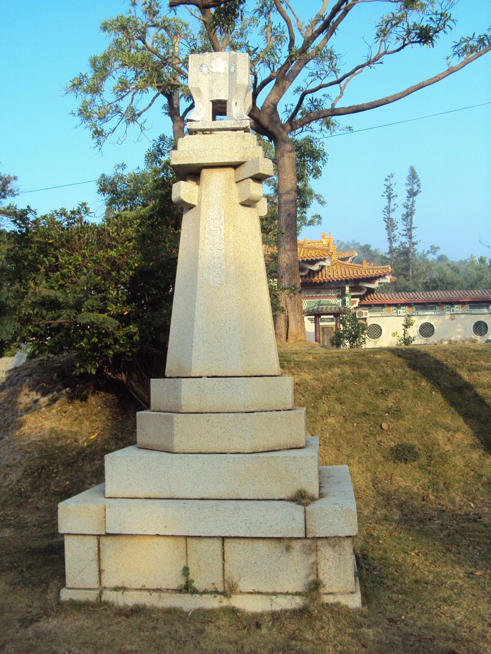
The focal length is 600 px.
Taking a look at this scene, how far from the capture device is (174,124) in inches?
635

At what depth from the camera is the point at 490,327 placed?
2856 cm

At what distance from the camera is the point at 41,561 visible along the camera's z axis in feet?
17.3

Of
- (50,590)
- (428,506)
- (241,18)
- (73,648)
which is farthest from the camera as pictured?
(241,18)

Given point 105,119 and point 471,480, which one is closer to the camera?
point 471,480

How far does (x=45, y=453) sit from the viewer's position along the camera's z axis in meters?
8.81

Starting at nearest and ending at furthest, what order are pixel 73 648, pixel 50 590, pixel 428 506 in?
pixel 73 648, pixel 50 590, pixel 428 506

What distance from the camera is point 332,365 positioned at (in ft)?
35.5

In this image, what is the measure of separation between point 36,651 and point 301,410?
2337 mm

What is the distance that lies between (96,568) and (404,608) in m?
2.13

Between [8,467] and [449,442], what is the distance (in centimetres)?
634

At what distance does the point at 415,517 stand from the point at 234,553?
12.5ft

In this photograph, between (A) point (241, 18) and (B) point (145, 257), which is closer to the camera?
(B) point (145, 257)

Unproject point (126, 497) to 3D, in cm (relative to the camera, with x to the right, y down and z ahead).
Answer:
(-84, 120, 424)

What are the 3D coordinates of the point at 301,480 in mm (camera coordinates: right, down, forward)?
(387, 1057, 4125)

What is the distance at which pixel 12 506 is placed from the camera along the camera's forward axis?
7.82 meters

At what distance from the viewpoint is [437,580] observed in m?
4.80

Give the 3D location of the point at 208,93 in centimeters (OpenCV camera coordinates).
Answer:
(-30, -189, 487)

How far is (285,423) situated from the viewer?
4.40 meters

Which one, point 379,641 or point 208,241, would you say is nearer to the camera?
point 379,641

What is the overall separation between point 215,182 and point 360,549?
365 cm

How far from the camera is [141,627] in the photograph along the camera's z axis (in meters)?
3.76

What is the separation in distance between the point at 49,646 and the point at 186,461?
4.48 feet
